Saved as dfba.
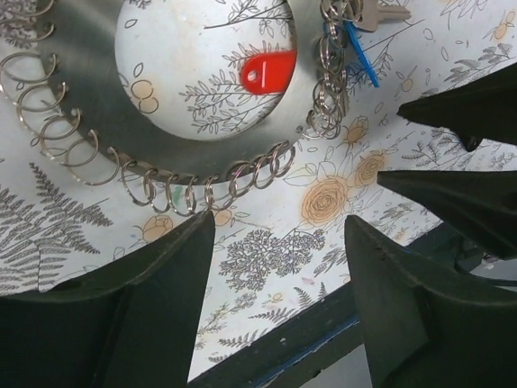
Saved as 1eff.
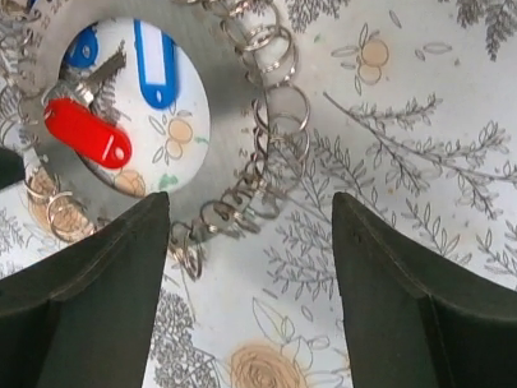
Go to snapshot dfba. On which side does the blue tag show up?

right

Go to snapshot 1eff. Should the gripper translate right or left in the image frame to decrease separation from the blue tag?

left

